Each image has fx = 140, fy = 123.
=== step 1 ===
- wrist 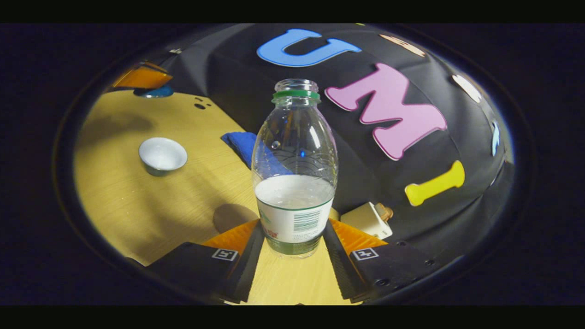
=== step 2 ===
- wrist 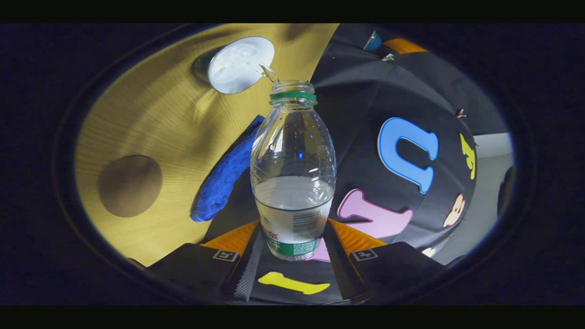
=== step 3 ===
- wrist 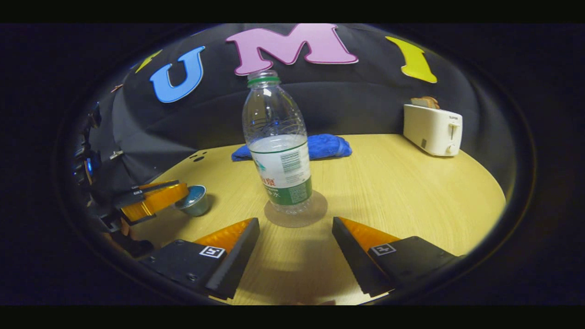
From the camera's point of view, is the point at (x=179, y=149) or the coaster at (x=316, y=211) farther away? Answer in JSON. {"result": "point at (x=179, y=149)"}
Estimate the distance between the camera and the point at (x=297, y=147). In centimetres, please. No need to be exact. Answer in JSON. {"result_cm": 14}
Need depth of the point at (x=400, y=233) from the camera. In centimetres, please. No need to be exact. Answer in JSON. {"result_cm": 12}
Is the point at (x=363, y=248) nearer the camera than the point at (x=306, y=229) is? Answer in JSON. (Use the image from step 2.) {"result": true}
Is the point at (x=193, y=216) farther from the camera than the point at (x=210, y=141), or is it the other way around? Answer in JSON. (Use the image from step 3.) {"result": "point at (x=210, y=141)"}
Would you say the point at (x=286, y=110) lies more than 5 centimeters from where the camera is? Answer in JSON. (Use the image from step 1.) {"result": true}
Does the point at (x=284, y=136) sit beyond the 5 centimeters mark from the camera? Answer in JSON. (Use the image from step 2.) {"result": true}
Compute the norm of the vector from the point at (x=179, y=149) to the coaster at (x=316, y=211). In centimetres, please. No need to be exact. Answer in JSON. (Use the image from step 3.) {"result_cm": 75}
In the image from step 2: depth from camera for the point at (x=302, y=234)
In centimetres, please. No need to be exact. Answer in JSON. {"result_cm": 10}
